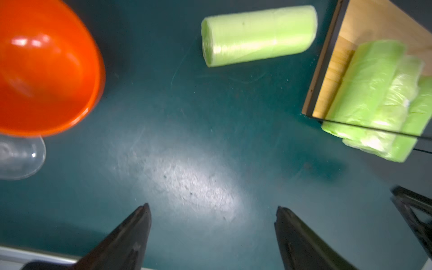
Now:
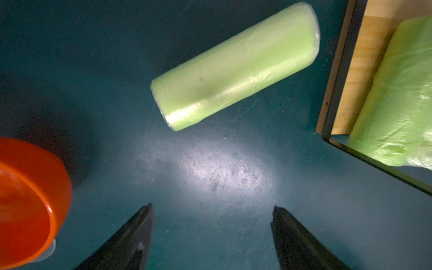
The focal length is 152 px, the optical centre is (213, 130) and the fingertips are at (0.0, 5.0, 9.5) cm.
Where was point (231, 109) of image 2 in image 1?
[247, 74]
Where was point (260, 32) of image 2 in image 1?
[284, 10]
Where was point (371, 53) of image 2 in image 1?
[341, 62]
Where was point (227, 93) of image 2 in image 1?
[256, 44]
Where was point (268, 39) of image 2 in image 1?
[288, 16]
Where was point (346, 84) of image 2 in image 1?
[325, 78]
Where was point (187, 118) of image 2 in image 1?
[225, 54]
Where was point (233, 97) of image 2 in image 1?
[258, 51]
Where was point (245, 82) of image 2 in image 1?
[270, 42]
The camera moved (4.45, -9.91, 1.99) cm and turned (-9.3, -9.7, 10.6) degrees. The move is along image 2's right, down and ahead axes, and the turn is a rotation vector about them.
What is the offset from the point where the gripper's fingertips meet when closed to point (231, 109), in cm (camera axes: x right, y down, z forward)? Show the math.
Same point in image 1: (247, 74)
Lens distortion: small
Corrected for the turn = (247, 74) rotated by (9.3, 9.7, -10.6) degrees = (264, 31)
Parallax in y = 31 - 109 = -78 px
Pixels from centre = 31 - 130 = -99 px
Depth = (focal length * move down - pixels from centre * move ahead) / parallax = (152 * (-9.91) - (-99) * 1.99) / (-78) = (-1506.32 - (-197.01)) / (-78) = -1309.31 / (-78) = 16.8 cm
Right of the camera ≈ 1.9 cm
Down from the camera ≈ -2.2 cm
Offset = (right, down, depth) - fingertips = (1.9, -2.2, 16.8) - (0.0, 5.0, 9.5) = (1.9, -7.2, 7.3) cm
Between the fingers? no
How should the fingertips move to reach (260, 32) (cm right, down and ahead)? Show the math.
Same point in image 1: (284, 10)
Lens distortion: small
Corrected for the turn = (284, 10) rotated by (9.3, 9.7, -10.6) degrees = (301, -70)
Parallax in y = -70 - 32 = -102 px
Pixels from centre = -70 - 130 = -200 px
Depth = (focal length * move down - pixels from centre * move ahead) / parallax = (152 * (-9.91) - (-200) * 1.99) / (-102) = (-1506.32 - (-398)) / (-102) = -1108.32 / (-102) = 10.9 cm
Right of the camera ≈ 3.4 cm
Down from the camera ≈ -6.7 cm
Offset = (right, down, depth) - fingertips = (3.4, -6.7, 10.9) - (0.0, 5.0, 9.5) = (3.4, -11.7, 1.4) cm
Between the fingers? no
